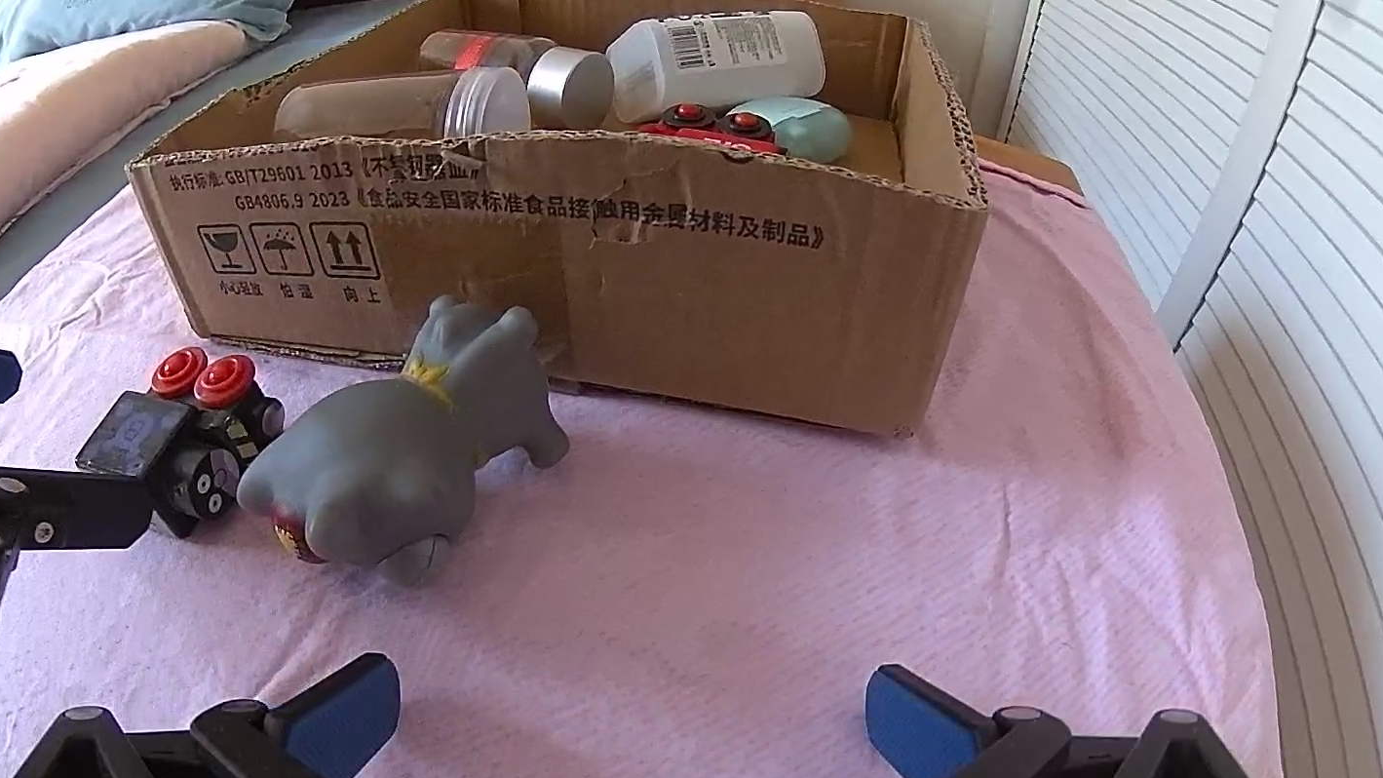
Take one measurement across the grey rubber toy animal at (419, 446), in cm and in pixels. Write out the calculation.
Physical size ≈ 3.7 cm
Endpoints: (361, 383), (473, 506)
Size in pixels = √((473 − 361)² + (506 − 383)²) = 166 px
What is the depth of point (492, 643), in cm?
15.9
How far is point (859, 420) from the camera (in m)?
0.186
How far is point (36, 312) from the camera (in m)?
0.258
